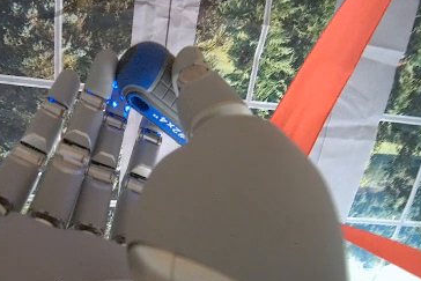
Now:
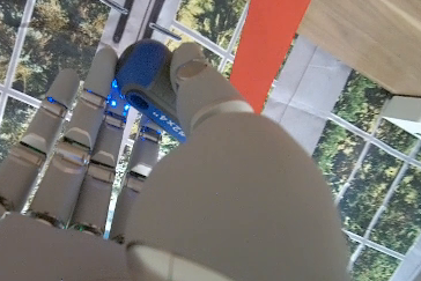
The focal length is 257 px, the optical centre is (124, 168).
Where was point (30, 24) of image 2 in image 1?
[64, 10]
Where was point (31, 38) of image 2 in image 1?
[68, 24]
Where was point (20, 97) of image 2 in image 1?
hidden
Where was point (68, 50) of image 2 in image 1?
[106, 22]
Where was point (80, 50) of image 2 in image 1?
[117, 18]
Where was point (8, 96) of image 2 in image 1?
hidden
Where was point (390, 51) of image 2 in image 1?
out of view
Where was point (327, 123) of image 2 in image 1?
out of view
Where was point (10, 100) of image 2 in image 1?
hidden
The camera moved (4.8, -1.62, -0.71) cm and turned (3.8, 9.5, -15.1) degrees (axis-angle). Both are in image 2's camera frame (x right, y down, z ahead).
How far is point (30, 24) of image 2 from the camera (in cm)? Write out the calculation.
In image 1: (64, 10)
Lens distortion: small, but non-square pixels can throw off triangulation
Depth by eye ≈ 40.3 cm
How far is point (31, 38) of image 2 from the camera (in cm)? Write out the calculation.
In image 1: (68, 24)
Lens distortion: small, but non-square pixels can throw off triangulation
Depth by eye ≈ 40.8 cm
